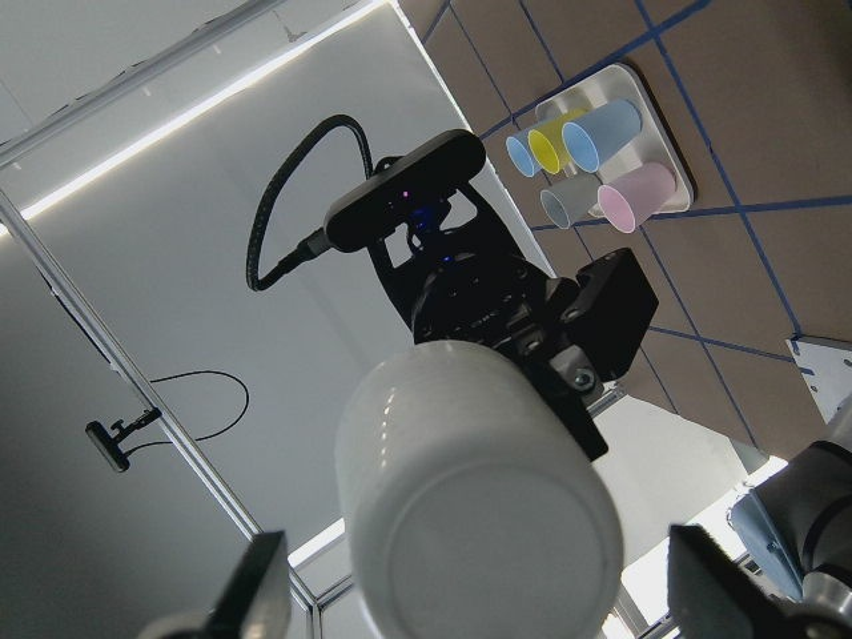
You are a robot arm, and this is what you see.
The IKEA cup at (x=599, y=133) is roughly 6cm across.
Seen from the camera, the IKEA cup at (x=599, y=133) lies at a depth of 81cm.
